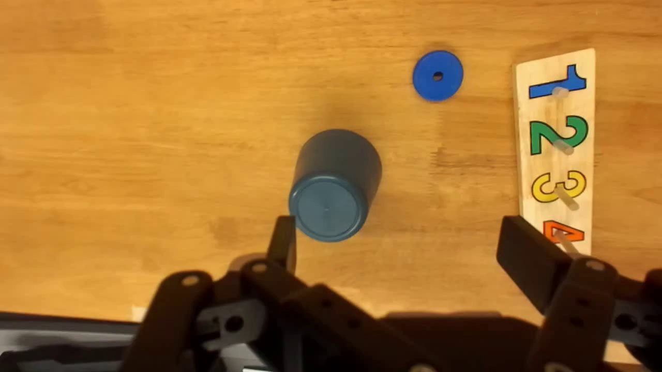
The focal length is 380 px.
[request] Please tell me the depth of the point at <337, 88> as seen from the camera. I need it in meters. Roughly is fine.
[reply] Roughly 0.32 m from the viewpoint.
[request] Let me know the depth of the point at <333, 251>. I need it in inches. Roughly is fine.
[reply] 15 in or so.
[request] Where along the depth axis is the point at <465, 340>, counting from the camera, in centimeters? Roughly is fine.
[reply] Somewhere near 9 cm.
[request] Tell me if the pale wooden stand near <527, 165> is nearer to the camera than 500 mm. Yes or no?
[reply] Yes
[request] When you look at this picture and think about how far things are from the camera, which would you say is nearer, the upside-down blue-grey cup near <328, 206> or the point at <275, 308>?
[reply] The point at <275, 308>.
